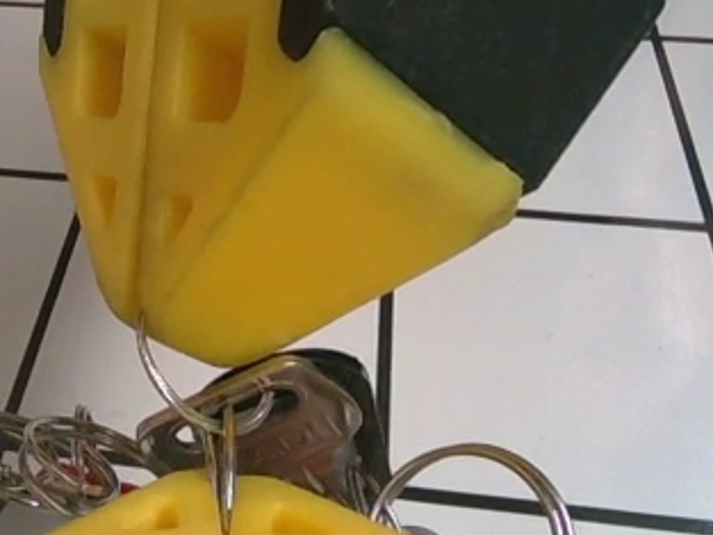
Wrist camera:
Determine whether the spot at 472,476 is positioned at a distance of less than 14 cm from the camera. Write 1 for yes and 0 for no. 0
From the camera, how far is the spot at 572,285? Roughly 28.3 cm.
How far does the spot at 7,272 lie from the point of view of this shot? 26.9 cm or so.
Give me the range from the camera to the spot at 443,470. Looks like 24.1 cm.
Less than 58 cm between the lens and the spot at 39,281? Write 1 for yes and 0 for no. 1
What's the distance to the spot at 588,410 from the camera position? Roughly 25.5 cm from the viewpoint.
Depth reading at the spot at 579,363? Maybe 26.5 cm.
